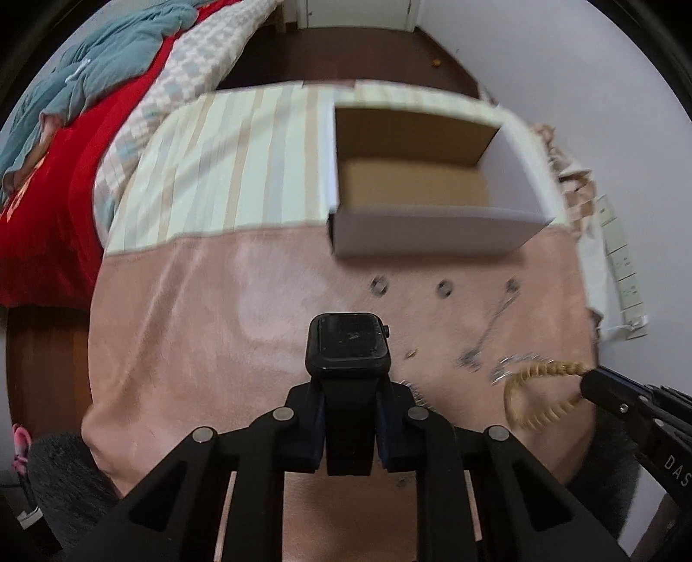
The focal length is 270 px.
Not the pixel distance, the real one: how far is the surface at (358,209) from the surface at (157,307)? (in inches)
Somewhere around 7.7 in.
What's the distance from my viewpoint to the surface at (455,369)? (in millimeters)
200 mm, roughly.
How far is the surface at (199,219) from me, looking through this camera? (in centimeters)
Somewhere near 22.4 cm.
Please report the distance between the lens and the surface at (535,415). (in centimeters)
Its depth is about 18.4 cm.
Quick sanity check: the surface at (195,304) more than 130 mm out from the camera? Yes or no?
yes
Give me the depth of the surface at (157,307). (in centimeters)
Somewhere near 19.6 cm.
